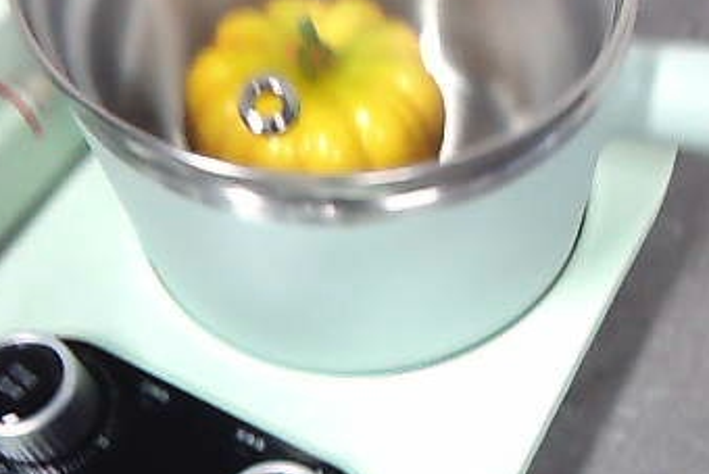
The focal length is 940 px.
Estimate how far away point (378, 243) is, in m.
0.23
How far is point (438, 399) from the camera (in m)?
0.29
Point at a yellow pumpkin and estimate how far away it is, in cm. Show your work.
Position in the image: (305, 84)
Edge pixels: (186, 82), (434, 82)
Span in the image = 434 - 186 = 248 px
Actual span ≈ 7.4 cm
Depth = focal length * actual span / span in the image = 940 * 7.4 / 248 = 28.0 cm
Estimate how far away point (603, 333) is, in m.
0.36
